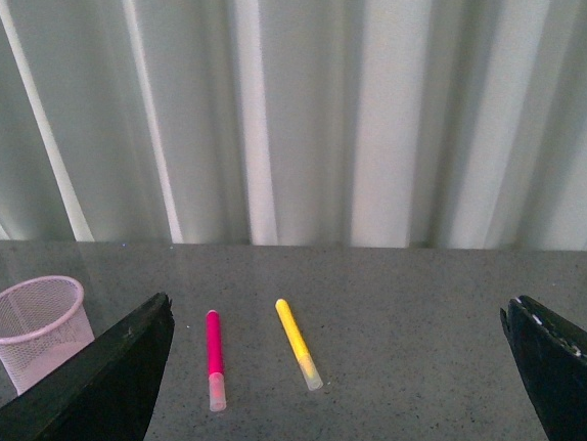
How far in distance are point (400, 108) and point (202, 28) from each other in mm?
282

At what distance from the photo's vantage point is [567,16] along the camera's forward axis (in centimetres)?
49.3

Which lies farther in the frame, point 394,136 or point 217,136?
point 217,136

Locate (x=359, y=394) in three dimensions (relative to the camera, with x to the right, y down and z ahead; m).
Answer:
(0.067, 0.176, 0.412)

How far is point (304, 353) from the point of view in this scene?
1.470ft

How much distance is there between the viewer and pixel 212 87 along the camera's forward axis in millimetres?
575

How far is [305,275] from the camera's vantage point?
0.590 meters

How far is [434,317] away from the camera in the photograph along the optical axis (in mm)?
508

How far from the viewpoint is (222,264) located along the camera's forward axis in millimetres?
616

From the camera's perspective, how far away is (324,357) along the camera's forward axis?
455 millimetres

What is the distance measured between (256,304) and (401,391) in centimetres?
21.0

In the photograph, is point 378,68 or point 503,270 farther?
point 503,270

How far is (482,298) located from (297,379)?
0.278 metres

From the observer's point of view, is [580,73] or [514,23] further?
[580,73]

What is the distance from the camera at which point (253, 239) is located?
2.231ft

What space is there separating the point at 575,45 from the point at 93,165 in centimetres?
69.5

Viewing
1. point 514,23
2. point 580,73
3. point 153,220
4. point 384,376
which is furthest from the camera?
point 153,220

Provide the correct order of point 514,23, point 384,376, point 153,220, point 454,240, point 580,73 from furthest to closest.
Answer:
point 153,220
point 454,240
point 580,73
point 514,23
point 384,376

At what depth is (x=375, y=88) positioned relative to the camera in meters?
0.533

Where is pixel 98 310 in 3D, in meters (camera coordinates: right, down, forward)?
(-0.255, 0.118, 0.535)

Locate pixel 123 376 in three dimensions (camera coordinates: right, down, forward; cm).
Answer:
(-3.3, 3.0, 7.8)

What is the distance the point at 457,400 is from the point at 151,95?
0.508 m
